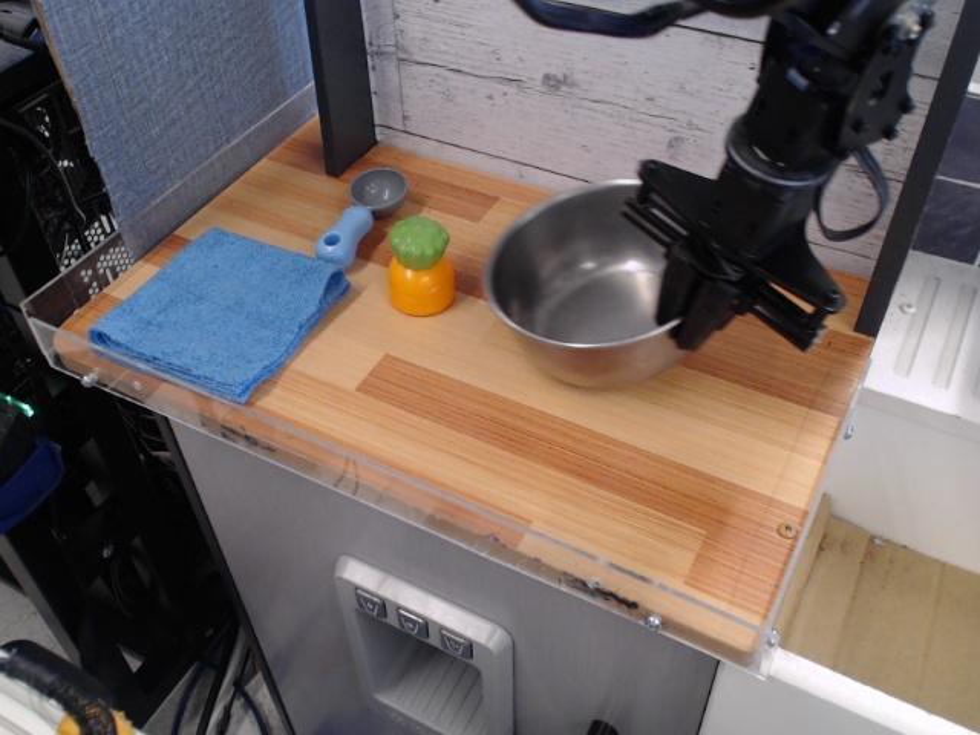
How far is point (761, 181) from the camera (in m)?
0.34
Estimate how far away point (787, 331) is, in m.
0.39
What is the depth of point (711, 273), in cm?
40.4
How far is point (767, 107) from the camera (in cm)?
33.3
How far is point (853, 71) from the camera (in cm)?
32.3
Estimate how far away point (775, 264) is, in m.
0.38
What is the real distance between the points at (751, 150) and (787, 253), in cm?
5.5
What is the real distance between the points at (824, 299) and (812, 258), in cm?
2.2
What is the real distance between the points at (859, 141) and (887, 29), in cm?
5.4
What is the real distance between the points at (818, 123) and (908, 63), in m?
0.03
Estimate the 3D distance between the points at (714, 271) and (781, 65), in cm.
10.3
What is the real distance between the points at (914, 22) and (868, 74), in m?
0.02
